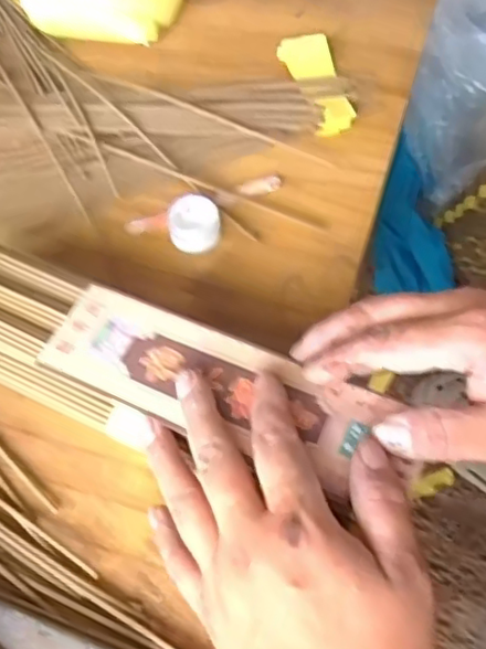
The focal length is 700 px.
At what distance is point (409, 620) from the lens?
295 mm

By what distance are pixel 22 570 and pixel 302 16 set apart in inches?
20.82

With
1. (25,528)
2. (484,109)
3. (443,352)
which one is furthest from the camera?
(484,109)

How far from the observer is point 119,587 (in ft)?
1.25

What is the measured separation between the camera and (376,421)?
0.36 meters

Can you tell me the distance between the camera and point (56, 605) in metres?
0.37

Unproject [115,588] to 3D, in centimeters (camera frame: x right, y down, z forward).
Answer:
(-6.7, 13.9, 37.9)

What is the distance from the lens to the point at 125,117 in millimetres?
560

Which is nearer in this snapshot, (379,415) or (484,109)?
(379,415)

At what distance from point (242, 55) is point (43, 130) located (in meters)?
0.20

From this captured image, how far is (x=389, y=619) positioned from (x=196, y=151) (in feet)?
1.22

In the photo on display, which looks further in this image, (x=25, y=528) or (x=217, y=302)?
(x=217, y=302)

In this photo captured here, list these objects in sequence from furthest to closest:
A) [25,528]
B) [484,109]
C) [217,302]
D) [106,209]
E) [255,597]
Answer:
[484,109] → [106,209] → [217,302] → [25,528] → [255,597]

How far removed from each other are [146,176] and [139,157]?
0.02 meters

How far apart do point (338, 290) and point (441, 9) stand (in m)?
0.46

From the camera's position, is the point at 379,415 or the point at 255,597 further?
the point at 379,415

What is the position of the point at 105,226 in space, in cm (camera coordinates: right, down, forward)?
(-10.3, -7.3, 51.8)

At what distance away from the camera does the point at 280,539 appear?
0.31 metres

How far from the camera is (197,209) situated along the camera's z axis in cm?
49.7

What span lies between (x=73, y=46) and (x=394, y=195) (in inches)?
17.23

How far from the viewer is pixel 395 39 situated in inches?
24.43

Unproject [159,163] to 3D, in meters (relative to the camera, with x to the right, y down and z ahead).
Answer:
(-0.065, -0.126, 0.540)

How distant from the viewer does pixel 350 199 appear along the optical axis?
1.719 ft
